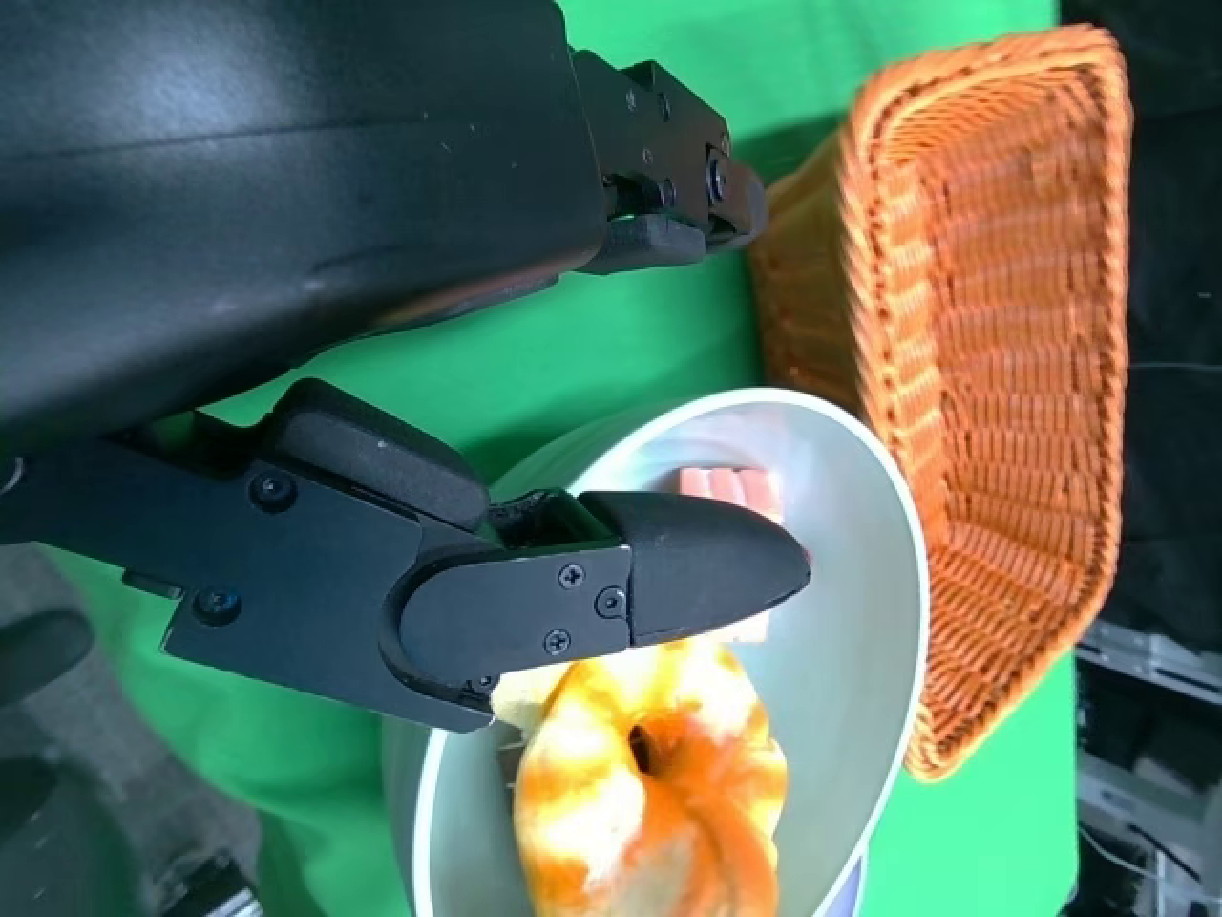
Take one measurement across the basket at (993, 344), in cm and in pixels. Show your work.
Physical size ≈ 27.4 cm
Edge pixels: (932, 780), (943, 52)
Size in the image = √((943 - 932)² + (780 - 52)²) = 728 px
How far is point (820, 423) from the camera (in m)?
0.216
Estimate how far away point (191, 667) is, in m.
0.216
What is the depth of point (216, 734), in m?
0.223
